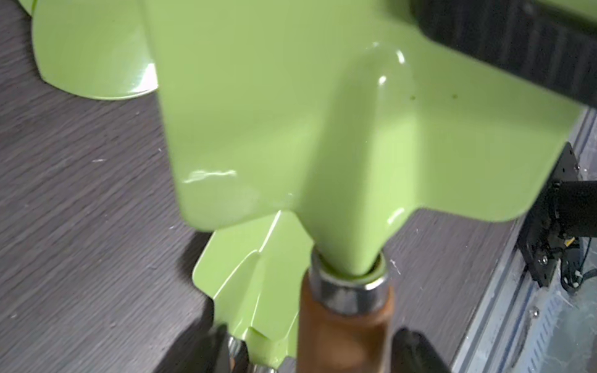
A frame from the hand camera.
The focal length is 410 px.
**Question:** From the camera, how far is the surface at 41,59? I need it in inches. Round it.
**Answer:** 7

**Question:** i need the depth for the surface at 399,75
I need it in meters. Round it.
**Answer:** 0.06

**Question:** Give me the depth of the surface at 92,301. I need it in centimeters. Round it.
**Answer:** 20

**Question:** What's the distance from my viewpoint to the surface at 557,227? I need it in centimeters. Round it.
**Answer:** 49

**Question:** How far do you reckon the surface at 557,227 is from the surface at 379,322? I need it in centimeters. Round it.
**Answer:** 49

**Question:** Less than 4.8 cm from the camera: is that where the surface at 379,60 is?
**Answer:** No

